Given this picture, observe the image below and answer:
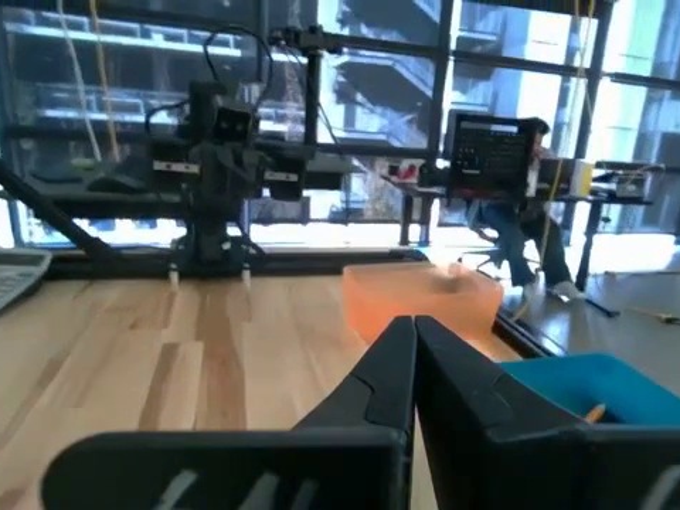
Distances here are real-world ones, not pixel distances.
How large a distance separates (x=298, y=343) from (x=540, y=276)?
3.156 m

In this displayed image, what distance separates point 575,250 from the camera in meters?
3.555

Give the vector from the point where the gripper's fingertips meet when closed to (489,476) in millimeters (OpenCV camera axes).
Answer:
(0, 9, -53)

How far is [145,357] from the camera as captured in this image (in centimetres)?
49.2

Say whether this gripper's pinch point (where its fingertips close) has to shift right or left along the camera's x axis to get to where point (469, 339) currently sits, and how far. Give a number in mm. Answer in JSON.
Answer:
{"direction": "right", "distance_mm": 146}

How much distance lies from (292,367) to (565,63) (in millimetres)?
4203

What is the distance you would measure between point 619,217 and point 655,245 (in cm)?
52.4

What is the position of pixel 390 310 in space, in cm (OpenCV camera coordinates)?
(6.3, 6.9, 56.3)

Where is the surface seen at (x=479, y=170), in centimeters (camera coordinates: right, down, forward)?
(74.8, -45.0, 239.6)

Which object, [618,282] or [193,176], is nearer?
[193,176]

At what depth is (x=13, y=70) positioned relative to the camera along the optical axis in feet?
10.420

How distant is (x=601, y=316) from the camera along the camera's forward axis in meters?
2.922

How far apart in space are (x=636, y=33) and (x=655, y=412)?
4.643 metres

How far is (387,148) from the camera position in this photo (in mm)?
3726

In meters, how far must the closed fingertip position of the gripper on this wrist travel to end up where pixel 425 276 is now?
0.593

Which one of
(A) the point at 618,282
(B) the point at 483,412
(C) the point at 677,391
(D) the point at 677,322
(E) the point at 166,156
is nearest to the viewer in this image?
(B) the point at 483,412

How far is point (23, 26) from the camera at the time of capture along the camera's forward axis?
3.135 meters

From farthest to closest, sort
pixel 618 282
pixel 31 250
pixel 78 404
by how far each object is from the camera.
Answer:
1. pixel 618 282
2. pixel 31 250
3. pixel 78 404

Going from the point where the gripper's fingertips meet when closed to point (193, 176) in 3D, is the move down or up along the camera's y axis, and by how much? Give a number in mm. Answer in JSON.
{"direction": "up", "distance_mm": 109}

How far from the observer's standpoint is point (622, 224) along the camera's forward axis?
416.6cm

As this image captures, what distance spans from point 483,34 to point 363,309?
3.755 m

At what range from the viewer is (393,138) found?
12.156ft

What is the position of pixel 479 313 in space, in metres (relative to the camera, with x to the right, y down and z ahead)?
(0.184, 0.077, 0.591)

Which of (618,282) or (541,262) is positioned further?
(618,282)

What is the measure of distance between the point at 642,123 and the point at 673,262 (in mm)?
1313

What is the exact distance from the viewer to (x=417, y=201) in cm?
288.3

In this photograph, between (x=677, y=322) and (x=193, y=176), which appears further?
(x=677, y=322)
